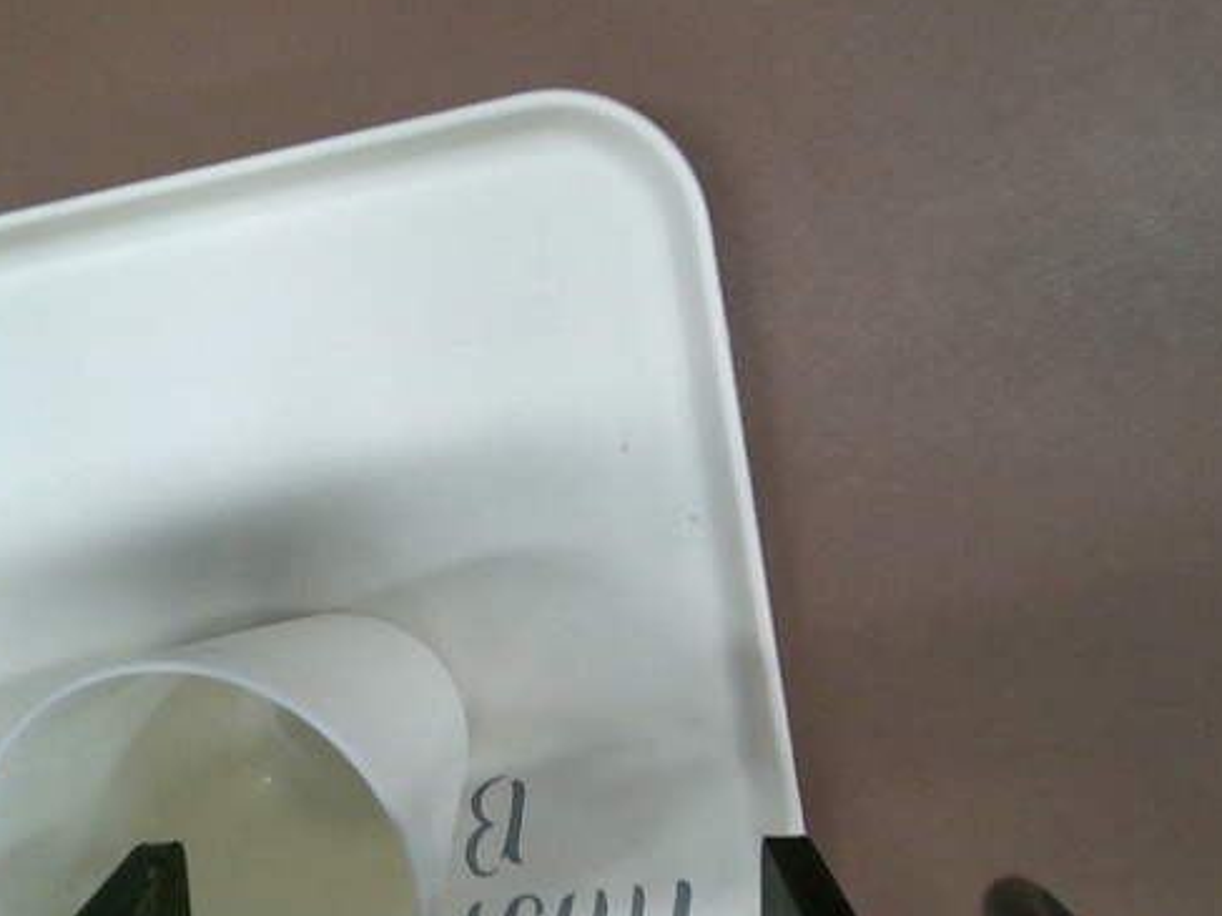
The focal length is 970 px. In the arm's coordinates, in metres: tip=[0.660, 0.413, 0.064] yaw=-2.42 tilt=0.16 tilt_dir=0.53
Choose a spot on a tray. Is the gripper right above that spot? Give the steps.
Tray: at (400, 372)
Going straight down, the gripper lands at: (531, 733)
Offset right in the picture ≈ -0.030 m
Offset up in the picture ≈ 0.084 m
Picture right, in the arm's axes = (cos(yaw), sin(yaw)) = (cos(-2.42), sin(-2.42)) = (-0.751, -0.661)
Picture up, in the arm's axes = (-sin(yaw), cos(yaw)) = (0.661, -0.751)
Move = offset right × picture right + offset up × picture up = -0.030 × (-0.751, -0.661) + 0.084 × (0.661, -0.751) = (0.078, -0.043) m
Goal = tip + move = (0.660, 0.413) + (0.078, -0.043) = (0.738, 0.370) m
Length of the move = √(0.078² + (-0.043)²) = 0.089 m
Lined up (within 0.02 m)? 0.089 ≥ 0.02, so no
